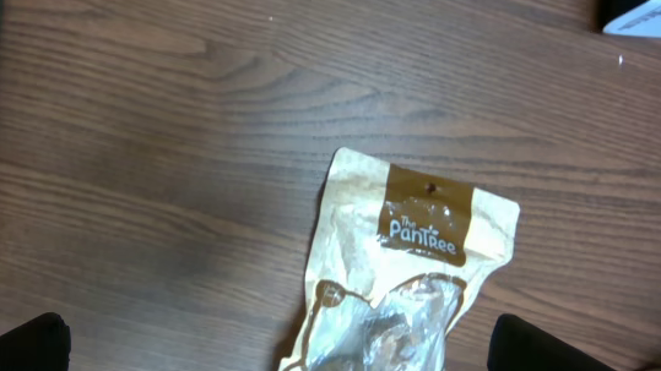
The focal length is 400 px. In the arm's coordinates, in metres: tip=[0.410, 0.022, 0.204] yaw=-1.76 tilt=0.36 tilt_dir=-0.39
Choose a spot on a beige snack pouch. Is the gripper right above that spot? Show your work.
Beige snack pouch: pixel (415, 235)
Spot straight below the gripper: (251, 211)
Gap right in the picture ≈ 0.118 m
Gap up in the picture ≈ -0.015 m
Picture right, in the arm's axes = (cos(yaw), sin(yaw)) = (cos(-1.76), sin(-1.76)) = (-0.188, -0.982)
Picture up, in the arm's axes = (-sin(yaw), cos(yaw)) = (0.982, -0.188)
Move = gap right × picture right + gap up × picture up = 0.118 × (-0.188, -0.982) + (-0.015) × (0.982, -0.188) = (-0.037, -0.113) m
New position = tip + move = (0.410, 0.022) + (-0.037, -0.113) = (0.373, -0.091) m
Distance to move = √((-0.037)² + (-0.113)²) = 0.119 m
Lined up (within 0.02 m)? 0.119 ≥ 0.02, so no
